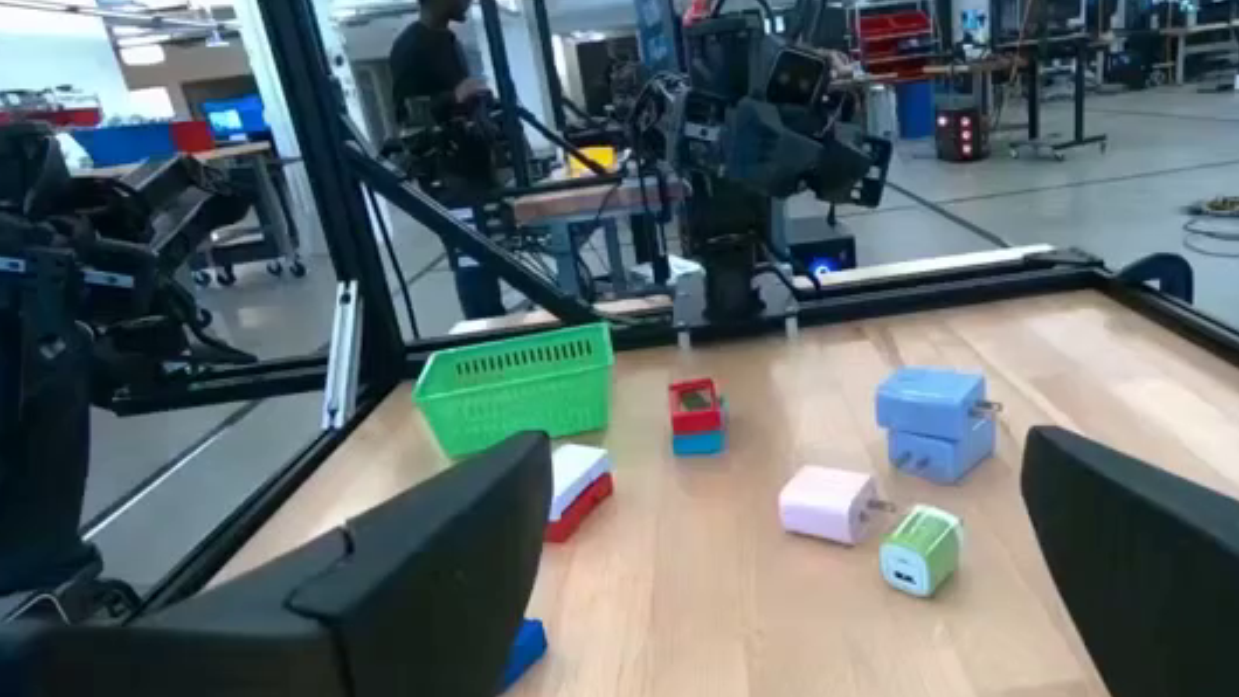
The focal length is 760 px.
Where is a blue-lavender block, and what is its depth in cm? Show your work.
Pixel: (929, 398)
Edge pixels: (877, 395), (976, 408)
Apparent span = √((976 − 877)² + (408 − 395)²) = 100 px
Physical span ≈ 5.9 cm
Distance from the camera = focal length × physical span / apparent span = 760 × 5.9 / 100 = 44.8 cm
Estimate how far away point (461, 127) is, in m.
2.143
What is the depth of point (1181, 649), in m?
0.076
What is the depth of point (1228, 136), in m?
4.664
